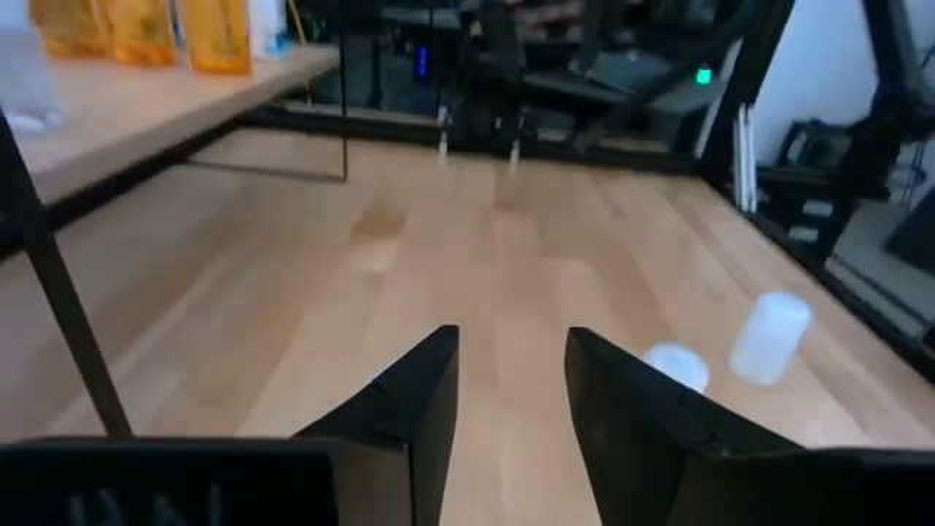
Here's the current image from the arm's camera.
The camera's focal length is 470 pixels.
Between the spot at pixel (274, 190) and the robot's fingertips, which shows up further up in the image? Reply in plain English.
The spot at pixel (274, 190) is further up in the image.
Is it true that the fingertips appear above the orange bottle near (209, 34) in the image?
No.
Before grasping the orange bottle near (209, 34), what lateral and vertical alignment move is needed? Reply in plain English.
Pointing the fingers straight at the orange bottle near (209, 34) calls for a shift of 0.188 m to the left and 0.096 m up.
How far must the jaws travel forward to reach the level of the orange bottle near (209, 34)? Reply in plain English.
The axial distance from the jaws to the orange bottle near (209, 34) is 0.254 m.
